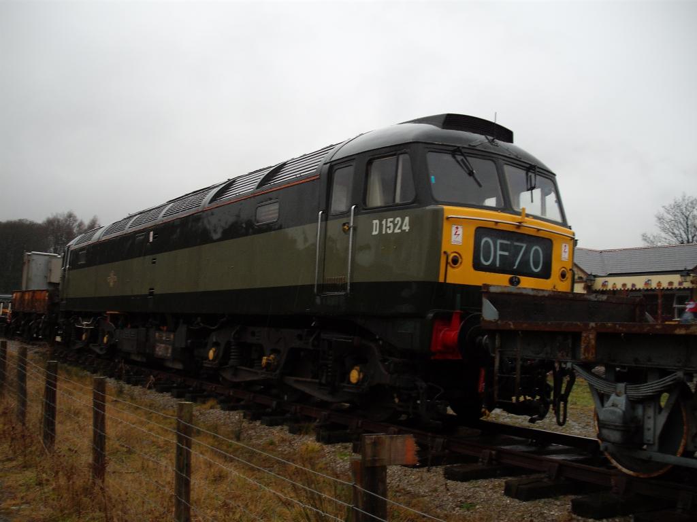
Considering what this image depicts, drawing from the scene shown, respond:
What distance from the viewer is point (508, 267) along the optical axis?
296 inches

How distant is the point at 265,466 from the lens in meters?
7.32

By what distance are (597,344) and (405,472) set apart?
2.64m

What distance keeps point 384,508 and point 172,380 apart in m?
11.3

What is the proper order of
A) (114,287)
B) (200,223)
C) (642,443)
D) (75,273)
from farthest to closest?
(75,273) > (114,287) > (200,223) > (642,443)

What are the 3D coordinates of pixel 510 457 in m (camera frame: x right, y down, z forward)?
(1.67, 2.03, 6.47)

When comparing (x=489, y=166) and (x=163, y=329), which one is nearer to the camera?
(x=489, y=166)

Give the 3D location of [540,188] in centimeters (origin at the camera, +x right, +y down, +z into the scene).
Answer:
(260, -98, 849)

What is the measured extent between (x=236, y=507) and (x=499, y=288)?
3.16 metres

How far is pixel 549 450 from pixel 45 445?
229 inches

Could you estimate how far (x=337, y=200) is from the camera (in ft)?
27.6

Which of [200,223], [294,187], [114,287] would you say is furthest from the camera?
[114,287]

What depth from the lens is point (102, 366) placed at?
672 inches

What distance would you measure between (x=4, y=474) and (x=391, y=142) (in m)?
5.79

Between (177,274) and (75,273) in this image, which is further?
(75,273)

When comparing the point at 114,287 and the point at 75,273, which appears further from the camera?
the point at 75,273

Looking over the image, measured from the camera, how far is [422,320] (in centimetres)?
712

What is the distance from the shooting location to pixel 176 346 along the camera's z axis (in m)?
12.9

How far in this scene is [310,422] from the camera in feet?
30.3

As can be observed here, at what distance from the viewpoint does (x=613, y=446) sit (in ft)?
16.3

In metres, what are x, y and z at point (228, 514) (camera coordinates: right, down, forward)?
(-1.03, 2.18, 5.39)

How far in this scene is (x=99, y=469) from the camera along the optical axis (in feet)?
20.0

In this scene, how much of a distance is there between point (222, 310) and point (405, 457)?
8.04m
